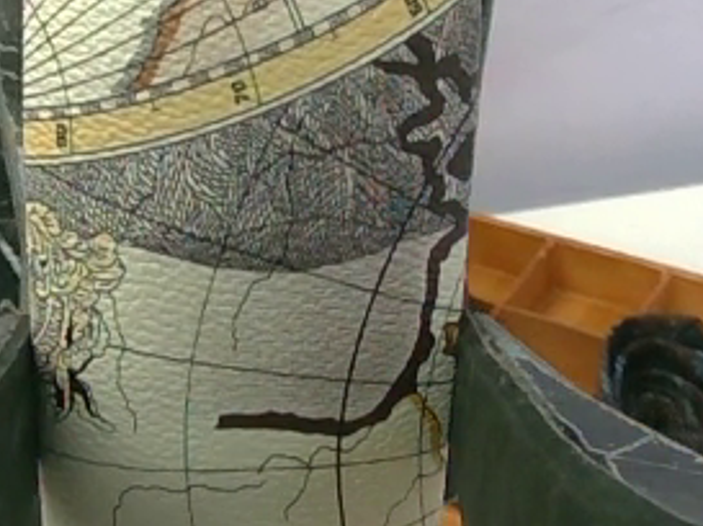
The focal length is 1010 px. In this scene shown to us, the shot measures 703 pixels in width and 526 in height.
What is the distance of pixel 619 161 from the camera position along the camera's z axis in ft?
3.002

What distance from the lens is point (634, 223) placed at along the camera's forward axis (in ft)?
2.726

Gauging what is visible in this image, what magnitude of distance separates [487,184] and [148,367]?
800 mm

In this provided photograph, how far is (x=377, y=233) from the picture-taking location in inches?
5.03

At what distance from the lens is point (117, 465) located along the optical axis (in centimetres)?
13.3

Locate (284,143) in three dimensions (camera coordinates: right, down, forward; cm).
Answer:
(-0.8, -1.4, 12.1)

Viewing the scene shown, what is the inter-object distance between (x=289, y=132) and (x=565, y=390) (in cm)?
4.3

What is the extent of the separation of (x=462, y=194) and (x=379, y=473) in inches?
1.56

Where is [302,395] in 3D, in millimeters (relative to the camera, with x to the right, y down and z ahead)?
(-7, 17, 132)

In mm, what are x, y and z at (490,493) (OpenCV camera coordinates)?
(15, 25, 114)

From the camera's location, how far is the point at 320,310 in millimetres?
128

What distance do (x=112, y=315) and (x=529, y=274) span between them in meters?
0.626

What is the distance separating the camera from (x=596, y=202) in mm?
858

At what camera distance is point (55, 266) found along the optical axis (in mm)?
126

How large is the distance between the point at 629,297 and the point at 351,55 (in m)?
0.646

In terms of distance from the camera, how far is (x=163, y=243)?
0.402 ft

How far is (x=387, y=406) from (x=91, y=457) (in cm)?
4.0

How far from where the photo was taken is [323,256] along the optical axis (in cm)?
12.6
